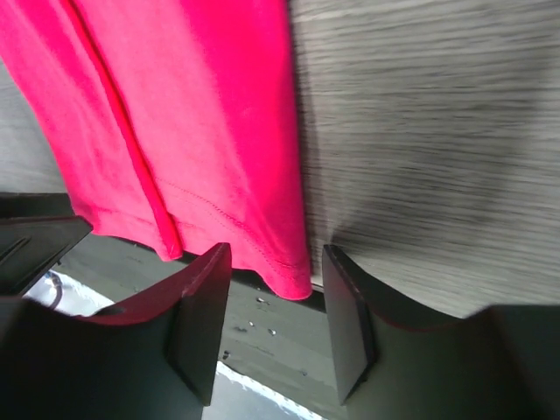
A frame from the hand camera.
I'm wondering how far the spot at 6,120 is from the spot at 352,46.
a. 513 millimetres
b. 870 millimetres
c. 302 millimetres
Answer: c
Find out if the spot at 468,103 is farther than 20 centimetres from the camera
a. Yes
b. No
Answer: b
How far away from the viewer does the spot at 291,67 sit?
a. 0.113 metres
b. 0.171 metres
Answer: a
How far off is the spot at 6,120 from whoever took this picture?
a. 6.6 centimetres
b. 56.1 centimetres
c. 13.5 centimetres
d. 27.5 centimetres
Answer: d
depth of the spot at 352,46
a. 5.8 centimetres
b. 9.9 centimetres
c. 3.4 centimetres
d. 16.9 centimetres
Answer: b
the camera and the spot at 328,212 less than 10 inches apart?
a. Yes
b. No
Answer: a
